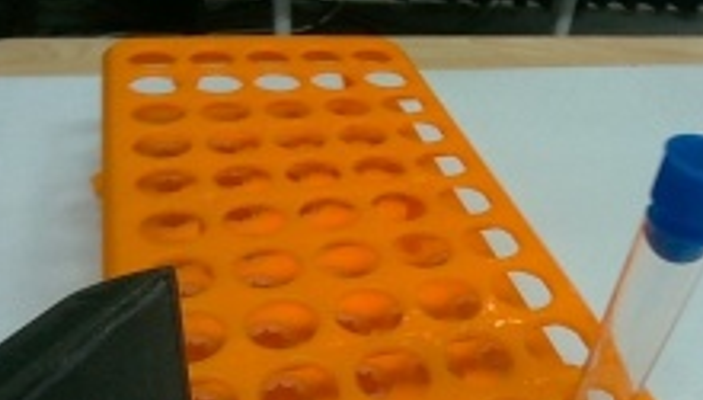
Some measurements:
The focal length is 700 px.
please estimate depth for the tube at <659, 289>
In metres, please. Around 0.128 metres
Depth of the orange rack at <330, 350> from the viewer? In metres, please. Around 0.171 metres
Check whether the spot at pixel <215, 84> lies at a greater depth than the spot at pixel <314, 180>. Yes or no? Yes
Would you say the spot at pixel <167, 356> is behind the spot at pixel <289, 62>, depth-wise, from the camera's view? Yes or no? No
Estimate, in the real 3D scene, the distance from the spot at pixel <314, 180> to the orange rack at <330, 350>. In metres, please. Around 0.081 metres
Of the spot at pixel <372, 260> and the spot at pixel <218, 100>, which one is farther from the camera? The spot at pixel <218, 100>
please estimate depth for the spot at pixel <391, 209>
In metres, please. Around 0.230 metres
